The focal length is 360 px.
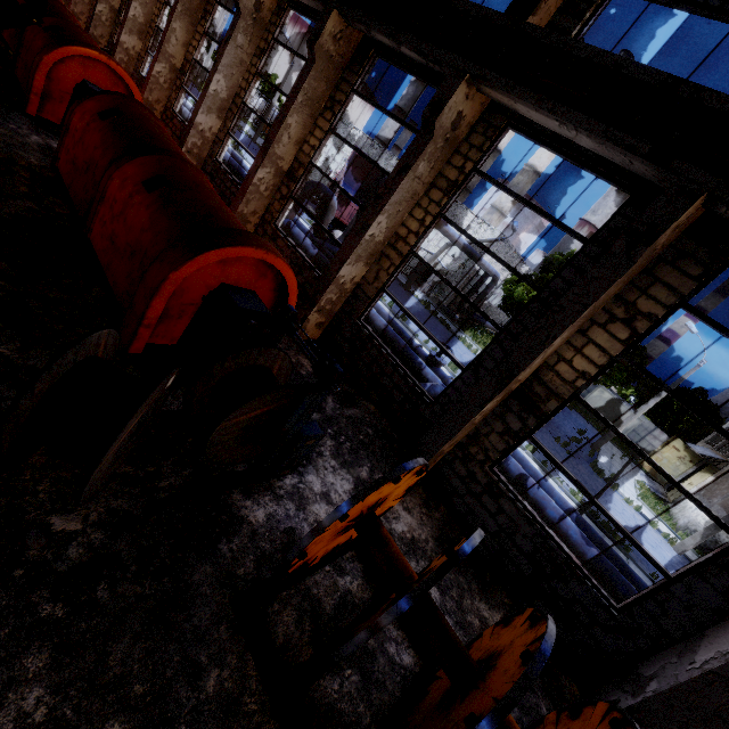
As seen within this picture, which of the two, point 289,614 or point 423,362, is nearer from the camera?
point 289,614

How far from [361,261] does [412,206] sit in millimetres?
1666

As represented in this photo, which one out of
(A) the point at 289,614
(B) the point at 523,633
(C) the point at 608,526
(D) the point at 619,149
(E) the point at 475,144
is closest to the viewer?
(B) the point at 523,633

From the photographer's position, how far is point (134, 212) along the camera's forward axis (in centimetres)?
596

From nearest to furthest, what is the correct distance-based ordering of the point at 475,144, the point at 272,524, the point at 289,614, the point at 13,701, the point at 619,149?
1. the point at 13,701
2. the point at 289,614
3. the point at 272,524
4. the point at 619,149
5. the point at 475,144

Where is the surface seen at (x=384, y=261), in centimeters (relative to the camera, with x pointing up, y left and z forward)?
(244, -47, 863)

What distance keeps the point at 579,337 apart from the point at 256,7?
13.5 meters

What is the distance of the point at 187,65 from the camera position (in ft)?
47.1

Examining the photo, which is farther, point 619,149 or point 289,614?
point 619,149

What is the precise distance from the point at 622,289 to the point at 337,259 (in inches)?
219

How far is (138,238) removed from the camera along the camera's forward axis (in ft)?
19.0

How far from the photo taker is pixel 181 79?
1457cm

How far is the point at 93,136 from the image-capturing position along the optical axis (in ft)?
23.7

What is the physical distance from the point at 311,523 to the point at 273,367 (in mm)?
2310

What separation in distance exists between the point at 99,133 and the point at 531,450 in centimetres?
1751

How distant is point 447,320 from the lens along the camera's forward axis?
99.2ft

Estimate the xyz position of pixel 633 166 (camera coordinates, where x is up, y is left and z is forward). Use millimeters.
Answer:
(2935, -4001, 5414)

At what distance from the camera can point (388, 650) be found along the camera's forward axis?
14.8ft

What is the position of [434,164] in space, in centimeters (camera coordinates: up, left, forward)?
(424, -148, 772)

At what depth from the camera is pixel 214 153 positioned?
13.0 metres

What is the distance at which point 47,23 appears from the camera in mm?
10367

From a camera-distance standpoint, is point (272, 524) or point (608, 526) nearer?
point (272, 524)

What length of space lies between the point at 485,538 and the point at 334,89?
1155 centimetres
